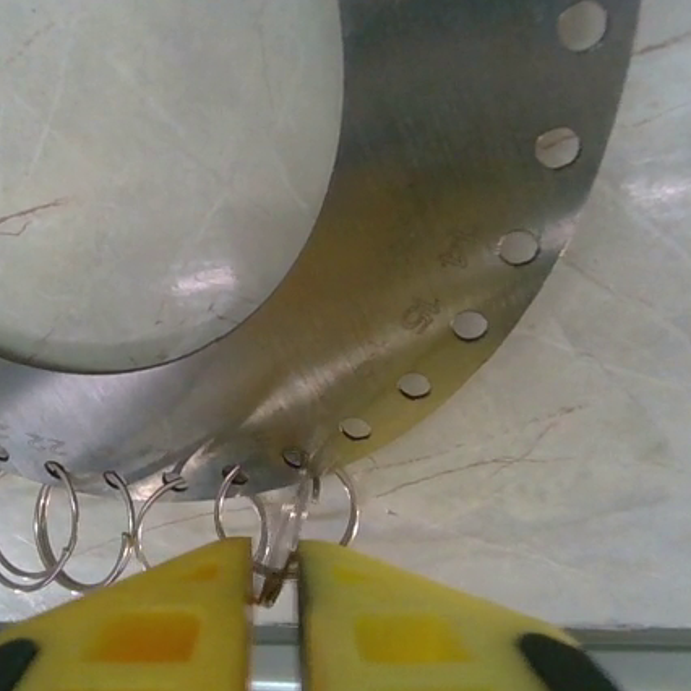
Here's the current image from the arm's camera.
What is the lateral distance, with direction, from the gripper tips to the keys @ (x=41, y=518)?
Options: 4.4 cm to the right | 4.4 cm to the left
4.4 cm to the left

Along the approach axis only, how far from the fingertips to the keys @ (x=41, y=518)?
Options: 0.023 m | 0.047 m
0.023 m

